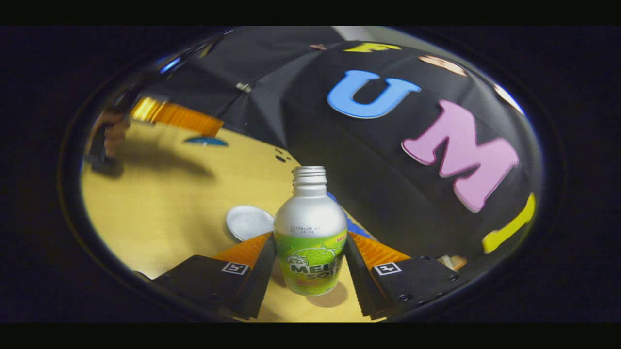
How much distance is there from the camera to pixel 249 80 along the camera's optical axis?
435 millimetres

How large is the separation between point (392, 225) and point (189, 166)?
580 mm

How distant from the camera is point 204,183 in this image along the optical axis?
26.6 centimetres

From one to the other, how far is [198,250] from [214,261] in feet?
0.434

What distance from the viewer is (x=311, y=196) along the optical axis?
11.8 centimetres

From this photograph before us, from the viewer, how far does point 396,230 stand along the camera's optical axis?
1.309ft

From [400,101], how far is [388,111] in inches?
2.42

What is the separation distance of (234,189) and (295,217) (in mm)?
258

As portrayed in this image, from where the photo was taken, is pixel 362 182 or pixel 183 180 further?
pixel 362 182

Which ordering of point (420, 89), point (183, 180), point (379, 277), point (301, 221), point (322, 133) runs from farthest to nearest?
point (322, 133), point (420, 89), point (183, 180), point (301, 221), point (379, 277)

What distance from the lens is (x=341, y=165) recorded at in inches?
20.84

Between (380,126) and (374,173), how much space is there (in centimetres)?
17.2

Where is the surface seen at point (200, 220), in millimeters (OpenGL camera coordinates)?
(-179, -77, -192)

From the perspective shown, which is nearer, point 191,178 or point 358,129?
point 191,178

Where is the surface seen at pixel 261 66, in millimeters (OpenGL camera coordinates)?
(-182, 467, -400)

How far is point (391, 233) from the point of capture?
0.411 m

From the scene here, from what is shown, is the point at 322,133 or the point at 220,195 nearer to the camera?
the point at 220,195

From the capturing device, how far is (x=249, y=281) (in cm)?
6.1

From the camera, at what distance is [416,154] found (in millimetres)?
363

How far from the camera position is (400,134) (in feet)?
1.287

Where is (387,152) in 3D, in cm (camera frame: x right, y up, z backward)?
(23.0, 8.8, -42.3)

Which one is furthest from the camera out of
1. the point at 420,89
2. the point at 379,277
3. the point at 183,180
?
the point at 420,89

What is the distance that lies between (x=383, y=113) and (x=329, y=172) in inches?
12.07
